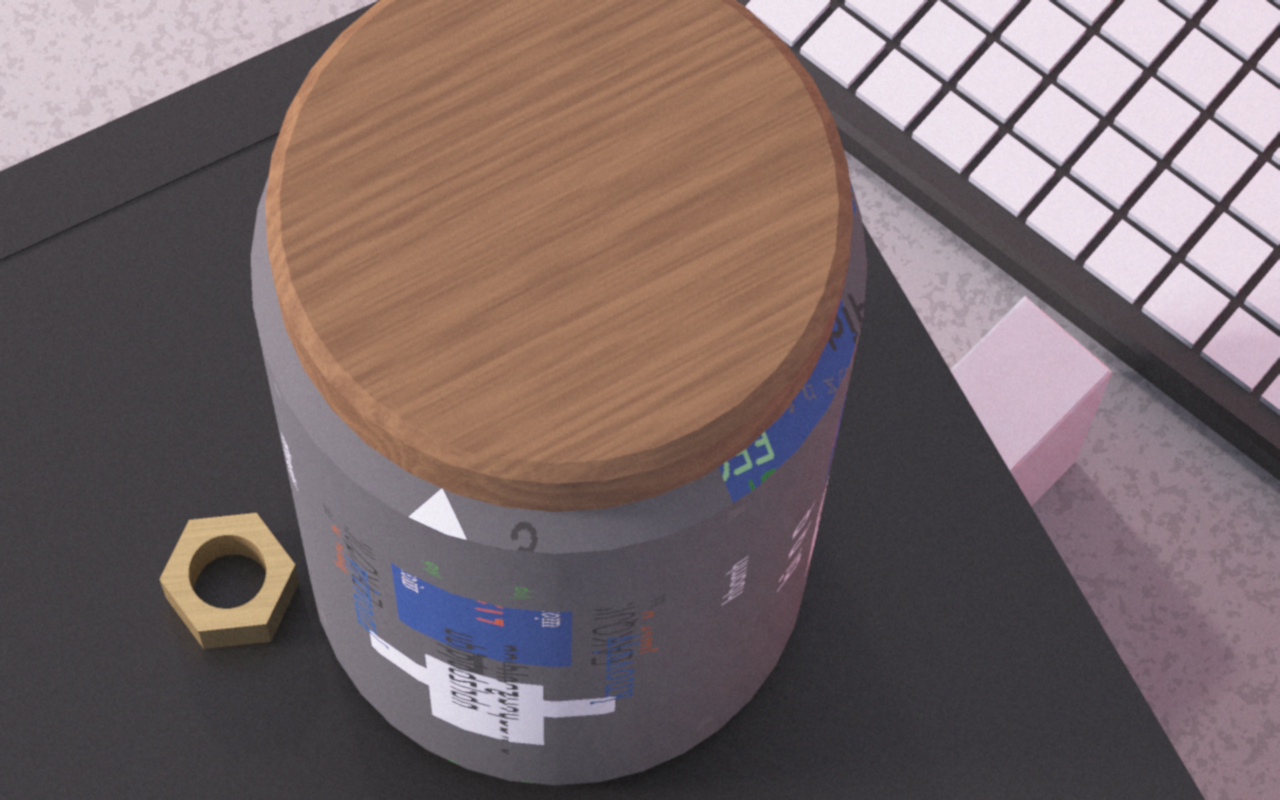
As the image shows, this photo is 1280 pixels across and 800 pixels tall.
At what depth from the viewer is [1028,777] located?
580mm

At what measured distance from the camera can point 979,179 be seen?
92.3cm

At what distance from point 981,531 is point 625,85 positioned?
158 mm

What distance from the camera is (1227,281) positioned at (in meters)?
0.91

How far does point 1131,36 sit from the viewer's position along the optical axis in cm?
93.9

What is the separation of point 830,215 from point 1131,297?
1.531 feet

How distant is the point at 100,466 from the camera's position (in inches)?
23.44

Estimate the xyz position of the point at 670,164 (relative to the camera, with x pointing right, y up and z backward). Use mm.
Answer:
(4, 31, -459)

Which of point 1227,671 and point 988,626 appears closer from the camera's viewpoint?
point 988,626

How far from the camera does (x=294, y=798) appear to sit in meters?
0.58

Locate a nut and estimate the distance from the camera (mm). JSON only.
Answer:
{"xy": [216, 544], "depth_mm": 584}

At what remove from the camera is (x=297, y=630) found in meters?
0.59

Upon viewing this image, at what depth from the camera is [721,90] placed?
0.46 meters

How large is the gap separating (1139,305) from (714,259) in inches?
18.73

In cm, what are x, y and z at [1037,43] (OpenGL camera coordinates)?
(10.6, 9.5, -93.7)

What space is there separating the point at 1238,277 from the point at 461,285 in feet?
1.63

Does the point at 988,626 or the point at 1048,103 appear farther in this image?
the point at 1048,103

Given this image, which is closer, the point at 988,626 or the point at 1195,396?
the point at 988,626
